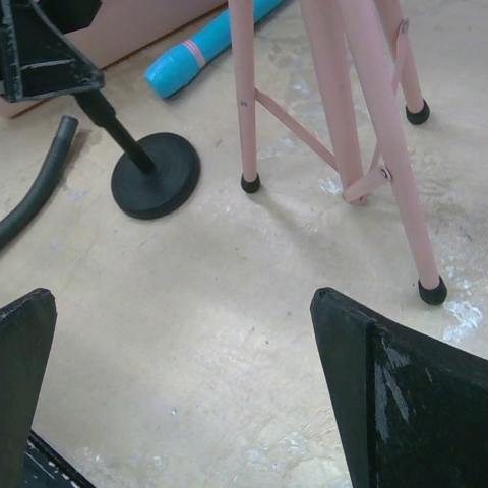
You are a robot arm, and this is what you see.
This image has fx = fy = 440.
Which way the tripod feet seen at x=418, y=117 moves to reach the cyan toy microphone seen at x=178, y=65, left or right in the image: left.
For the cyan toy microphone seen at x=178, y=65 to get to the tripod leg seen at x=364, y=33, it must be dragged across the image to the right.
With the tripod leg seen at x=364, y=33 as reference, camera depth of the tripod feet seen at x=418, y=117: farther.
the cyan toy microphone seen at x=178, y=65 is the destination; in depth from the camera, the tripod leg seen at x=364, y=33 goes farther
